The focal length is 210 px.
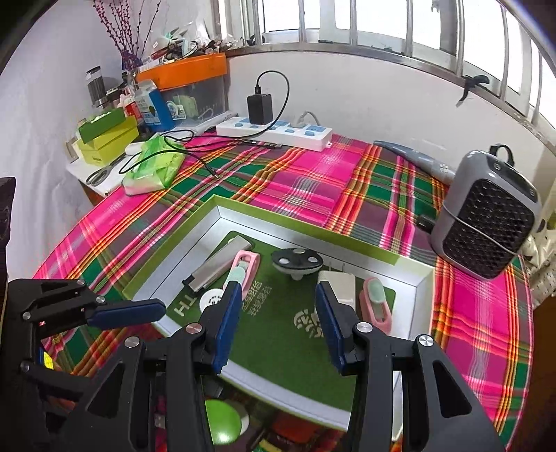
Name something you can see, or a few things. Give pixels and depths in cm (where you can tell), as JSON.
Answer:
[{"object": "grey fan heater", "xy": [487, 216]}, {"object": "pink clip", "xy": [245, 268], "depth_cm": 18.4}, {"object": "shallow green-rimmed box", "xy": [414, 278], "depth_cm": 16.9}, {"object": "white plug", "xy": [339, 287]}, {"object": "black round disc", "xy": [297, 261], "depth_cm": 18.3}, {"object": "white bottle cap", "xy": [210, 301]}]

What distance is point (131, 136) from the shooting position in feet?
1.530

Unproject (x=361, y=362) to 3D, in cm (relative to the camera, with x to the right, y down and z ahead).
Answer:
(3.2, 4.8, 6.4)

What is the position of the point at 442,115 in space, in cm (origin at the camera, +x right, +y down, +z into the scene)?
(40.8, -28.9, 34.5)

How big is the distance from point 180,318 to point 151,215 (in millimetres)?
174

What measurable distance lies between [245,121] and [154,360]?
490 millimetres

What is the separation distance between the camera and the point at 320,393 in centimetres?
12.4

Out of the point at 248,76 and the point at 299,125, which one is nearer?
the point at 299,125

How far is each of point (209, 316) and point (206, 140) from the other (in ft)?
1.485

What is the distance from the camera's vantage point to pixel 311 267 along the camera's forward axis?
17.5 centimetres

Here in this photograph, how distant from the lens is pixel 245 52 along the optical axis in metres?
0.469

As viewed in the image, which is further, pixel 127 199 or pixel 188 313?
pixel 127 199

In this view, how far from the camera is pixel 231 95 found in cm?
60.0

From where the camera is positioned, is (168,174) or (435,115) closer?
(168,174)

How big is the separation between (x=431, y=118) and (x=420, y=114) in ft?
0.100

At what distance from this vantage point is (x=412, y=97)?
0.364 m

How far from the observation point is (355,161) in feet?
1.127

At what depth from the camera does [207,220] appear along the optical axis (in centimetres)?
23.5
